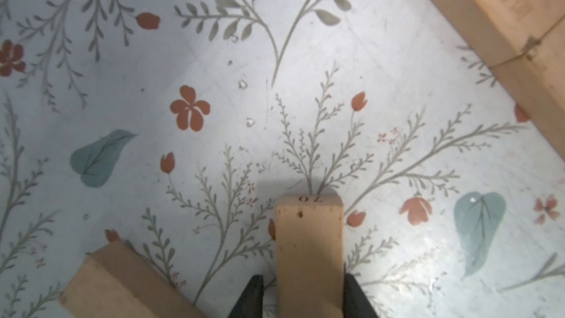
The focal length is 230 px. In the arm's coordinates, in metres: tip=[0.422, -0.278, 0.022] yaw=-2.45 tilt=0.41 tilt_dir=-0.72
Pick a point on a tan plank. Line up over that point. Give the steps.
Tan plank: pixel (308, 216)
Spot straight below the gripper: (300, 285)
Error right in the picture ≈ 0.004 m
Error up in the picture ≈ 0.033 m
Picture right, in the arm's axes = (cos(yaw), sin(yaw)) = (cos(-2.45), sin(-2.45)) = (-0.770, -0.638)
Picture up, in the arm's axes = (-sin(yaw), cos(yaw)) = (0.638, -0.770)
Move = error right · picture right + error up · picture up = 0.004 · (-0.770, -0.638) + 0.033 · (0.638, -0.770) = (0.018, -0.028) m
Goal = tip + move = (0.422, -0.278) + (0.018, -0.028) = (0.440, -0.306) m
Distance to move = √(0.018² + (-0.028)²) = 0.033 m
Already lined up (within 0.02 m)? 0.033 ≥ 0.02, so no
